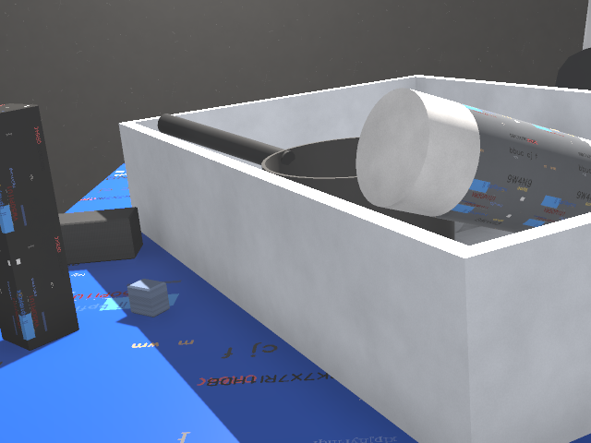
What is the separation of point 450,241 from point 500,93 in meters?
0.549

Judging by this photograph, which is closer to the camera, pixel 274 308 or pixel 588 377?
pixel 588 377

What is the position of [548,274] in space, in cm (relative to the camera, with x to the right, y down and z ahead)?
(12.5, 2.6, 40.0)

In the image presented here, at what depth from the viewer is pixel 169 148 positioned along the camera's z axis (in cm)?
74.4

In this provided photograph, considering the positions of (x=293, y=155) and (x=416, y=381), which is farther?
(x=293, y=155)

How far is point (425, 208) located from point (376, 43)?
111.48 inches

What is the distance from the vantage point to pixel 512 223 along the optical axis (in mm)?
540

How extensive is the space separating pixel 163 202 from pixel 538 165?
15.69 inches

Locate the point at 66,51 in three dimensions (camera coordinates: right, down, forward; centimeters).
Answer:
(-85.3, -63.3, 301.1)

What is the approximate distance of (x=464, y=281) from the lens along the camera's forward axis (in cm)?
37.7

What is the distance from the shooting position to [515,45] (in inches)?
132.22

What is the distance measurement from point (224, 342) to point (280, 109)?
16.96 inches

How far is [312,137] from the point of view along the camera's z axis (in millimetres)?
992

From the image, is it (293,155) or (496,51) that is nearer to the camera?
(293,155)

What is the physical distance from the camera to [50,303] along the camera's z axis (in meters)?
0.624

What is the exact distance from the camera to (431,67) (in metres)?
3.311

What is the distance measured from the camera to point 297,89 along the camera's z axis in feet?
10.576

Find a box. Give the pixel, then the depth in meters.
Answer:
(30, 237), 0.605 meters
